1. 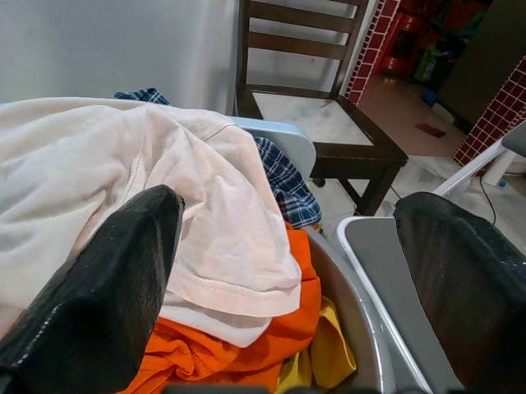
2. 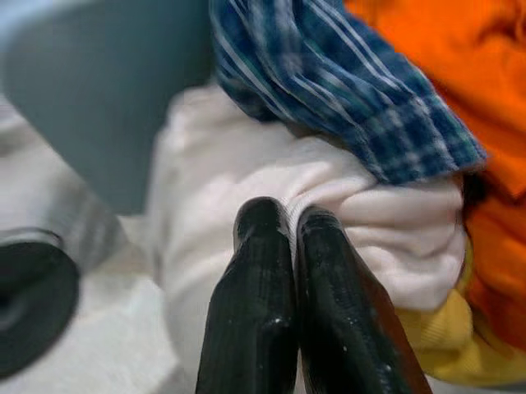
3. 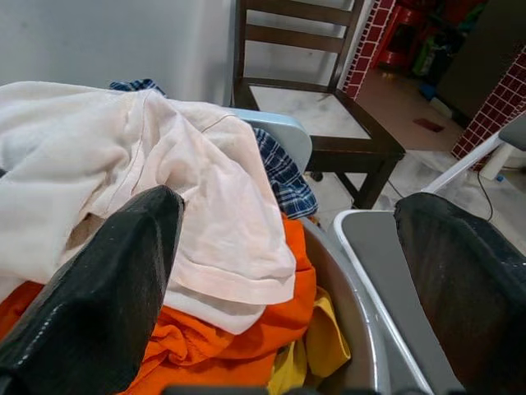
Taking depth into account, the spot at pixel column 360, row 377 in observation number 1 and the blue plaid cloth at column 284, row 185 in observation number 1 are twenty centimetres apart.
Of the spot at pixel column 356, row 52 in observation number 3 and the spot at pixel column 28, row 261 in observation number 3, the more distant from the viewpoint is the spot at pixel column 356, row 52 in observation number 3.
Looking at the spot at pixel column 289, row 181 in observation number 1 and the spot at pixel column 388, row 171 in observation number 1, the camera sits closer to the spot at pixel column 289, row 181 in observation number 1.
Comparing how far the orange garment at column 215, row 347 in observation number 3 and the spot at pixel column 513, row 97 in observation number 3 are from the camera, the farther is the spot at pixel column 513, row 97 in observation number 3.
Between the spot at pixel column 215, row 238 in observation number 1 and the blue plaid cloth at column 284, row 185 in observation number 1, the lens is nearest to the spot at pixel column 215, row 238 in observation number 1.
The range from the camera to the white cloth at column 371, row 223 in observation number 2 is thirteen centimetres.
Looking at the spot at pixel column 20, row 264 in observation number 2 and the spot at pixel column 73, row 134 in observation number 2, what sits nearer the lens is the spot at pixel column 73, row 134 in observation number 2.
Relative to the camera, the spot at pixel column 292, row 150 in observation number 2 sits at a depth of fifteen centimetres.
